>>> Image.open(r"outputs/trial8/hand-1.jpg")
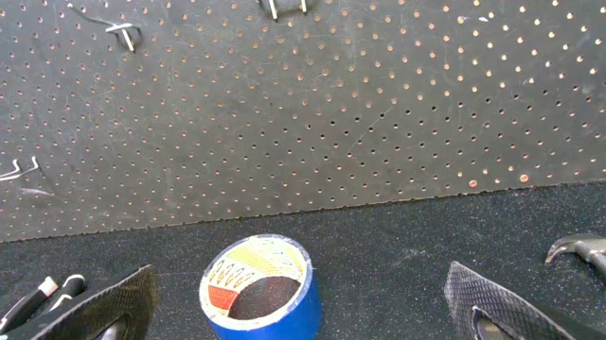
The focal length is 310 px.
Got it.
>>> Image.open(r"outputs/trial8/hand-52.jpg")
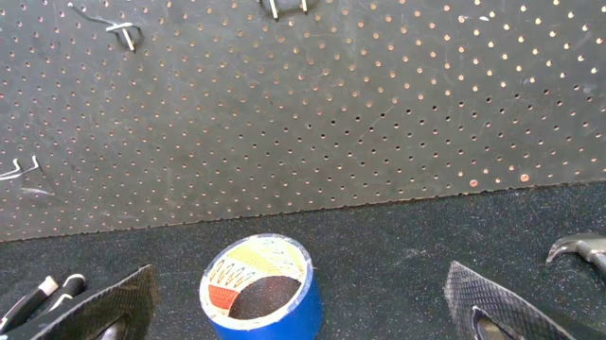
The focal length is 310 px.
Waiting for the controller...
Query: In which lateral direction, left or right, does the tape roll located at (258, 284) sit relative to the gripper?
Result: left
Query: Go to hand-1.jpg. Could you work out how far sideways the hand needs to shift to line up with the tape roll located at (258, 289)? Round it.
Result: left 4 centimetres
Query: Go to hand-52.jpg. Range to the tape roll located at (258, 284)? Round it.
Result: approx. 29 centimetres
